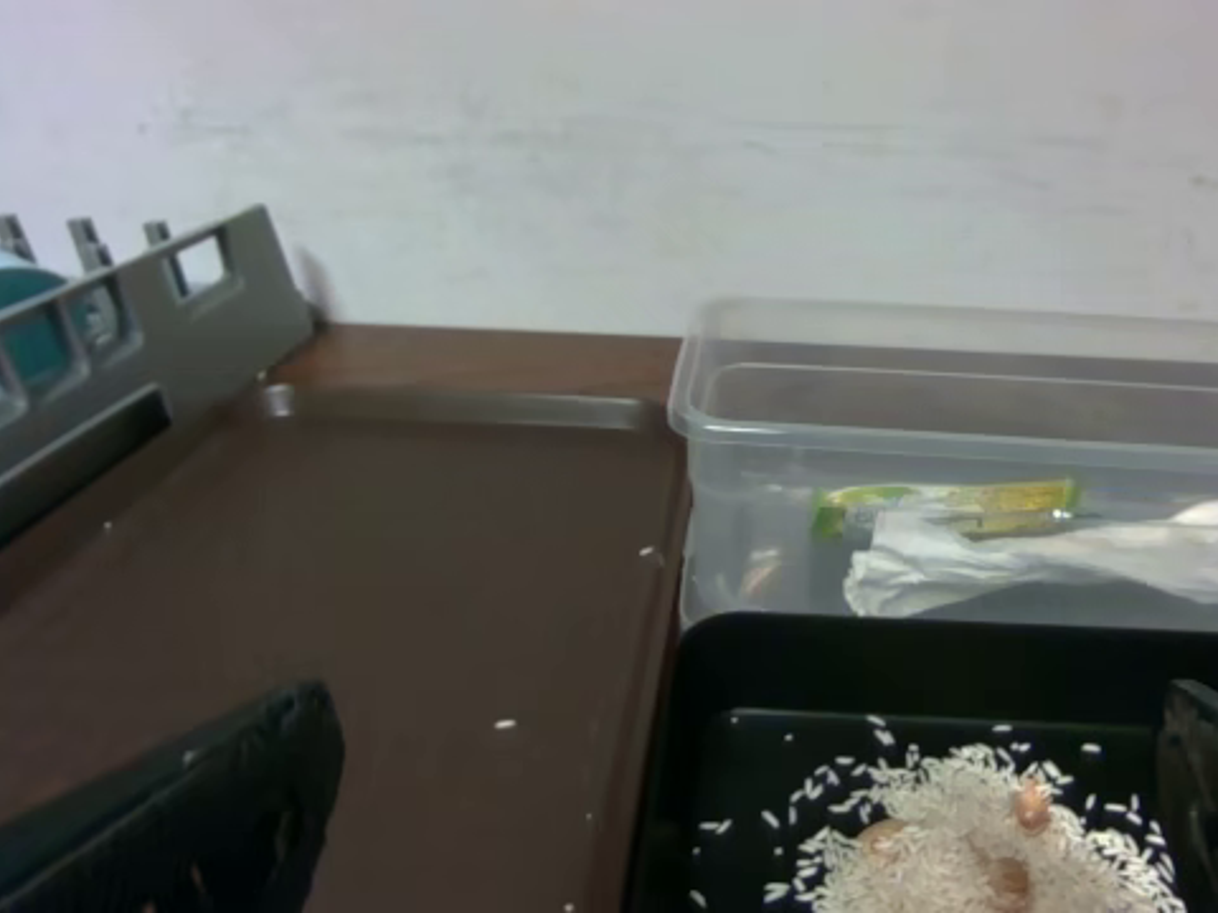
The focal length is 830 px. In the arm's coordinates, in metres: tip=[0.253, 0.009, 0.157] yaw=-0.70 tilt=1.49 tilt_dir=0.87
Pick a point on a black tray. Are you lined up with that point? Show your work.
Black tray: at (777, 673)
Where the gripper would land if lowered vertically: below the image
Gap right in the image: about 0.014 m
Gap up in the image: about 0.159 m
Image right, in the arm's axes = (cos(yaw), sin(yaw)) = (cos(-0.70), sin(-0.70)) = (0.765, -0.644)
Image up, in the arm's axes = (-sin(yaw), cos(yaw)) = (0.644, 0.765)
Move = gap right * image right + gap up * image up = 0.014 * (0.765, -0.644) + 0.159 * (0.644, 0.765) = (0.113, 0.113) m
Target = tip + move = (0.253, 0.009) + (0.113, 0.113) = (0.366, 0.122) m
Length of the move = sqrt(0.113^2 + 0.113^2) = 0.160 m
Lined up (within 0.02 m)? 0.160 >= 0.02, so no
